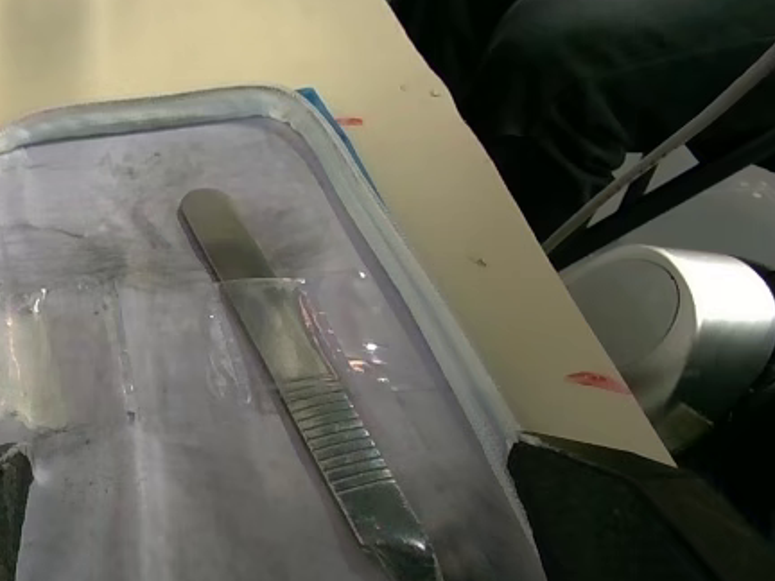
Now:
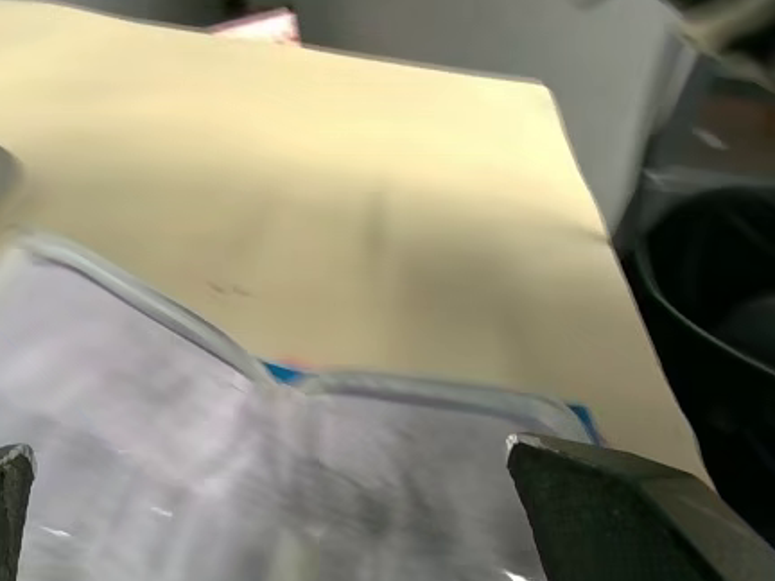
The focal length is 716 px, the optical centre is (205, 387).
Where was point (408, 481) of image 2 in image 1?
[136, 218]
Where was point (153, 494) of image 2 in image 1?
out of view
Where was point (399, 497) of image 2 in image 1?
[130, 237]
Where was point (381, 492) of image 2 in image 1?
[108, 236]
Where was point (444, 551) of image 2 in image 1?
[193, 280]
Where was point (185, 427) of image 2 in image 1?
out of view
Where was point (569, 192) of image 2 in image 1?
out of view
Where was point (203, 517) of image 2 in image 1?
out of view
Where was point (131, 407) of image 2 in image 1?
out of view
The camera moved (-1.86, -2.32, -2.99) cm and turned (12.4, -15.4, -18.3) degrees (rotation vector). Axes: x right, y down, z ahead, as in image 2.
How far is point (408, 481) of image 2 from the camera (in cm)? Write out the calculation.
Same point in image 1: (136, 218)
Lens distortion: small
With the camera's turn undone = (136, 218) rotated by (-12.4, 15.4, 18.3) degrees = (358, 391)
Parallax in y = 391 - 481 = -90 px
Pixels from centre = 391 - 387 = 4 px
Depth = (focal length × move down - pixels from centre × move ahead) / parallax = (716 × (-2.32) - 4 × (-2.99)) / (-90) = (-1661.12 - (-11.96)) / (-90) = -1649.16 / (-90) = 18.3 cm
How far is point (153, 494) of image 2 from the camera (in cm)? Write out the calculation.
Same point in image 1: out of view, so can't triangulate
Depth by eye ≈ 15.8 cm
